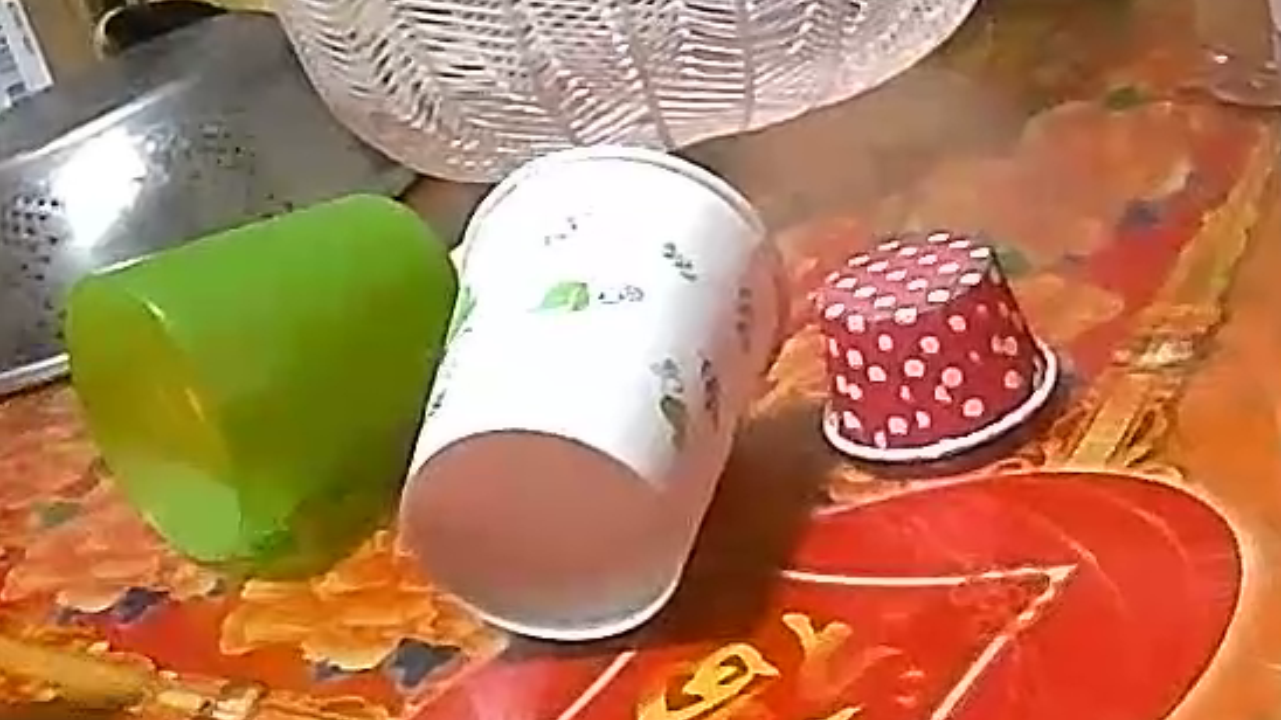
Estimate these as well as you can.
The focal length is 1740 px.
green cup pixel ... 267,365
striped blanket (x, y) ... not in this picture
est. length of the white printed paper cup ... 0.097 metres
